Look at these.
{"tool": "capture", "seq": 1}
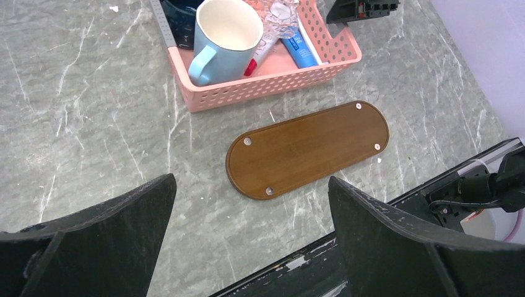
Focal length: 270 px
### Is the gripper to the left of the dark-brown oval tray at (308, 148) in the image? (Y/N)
Y

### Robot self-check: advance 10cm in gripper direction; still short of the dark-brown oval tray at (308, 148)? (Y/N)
Y

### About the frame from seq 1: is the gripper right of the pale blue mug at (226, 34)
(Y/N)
Y

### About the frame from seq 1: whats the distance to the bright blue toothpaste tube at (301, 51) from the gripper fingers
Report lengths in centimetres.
Distance is 37.8cm.

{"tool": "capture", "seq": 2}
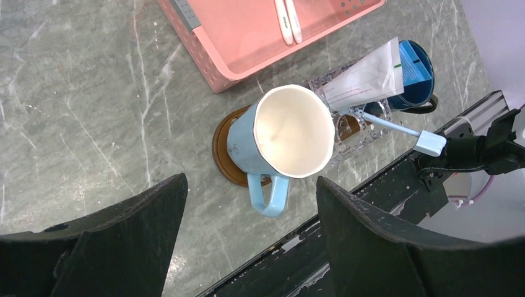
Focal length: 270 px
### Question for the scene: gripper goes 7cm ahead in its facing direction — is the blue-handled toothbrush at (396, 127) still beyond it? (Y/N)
Y

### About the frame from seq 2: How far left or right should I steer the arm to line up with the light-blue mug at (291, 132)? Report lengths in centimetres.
About 3.7cm to the right, I think.

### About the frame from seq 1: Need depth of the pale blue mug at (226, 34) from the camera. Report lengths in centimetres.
I'd estimate 34.2cm.

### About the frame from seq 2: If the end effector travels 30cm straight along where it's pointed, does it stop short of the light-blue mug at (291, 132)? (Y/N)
N

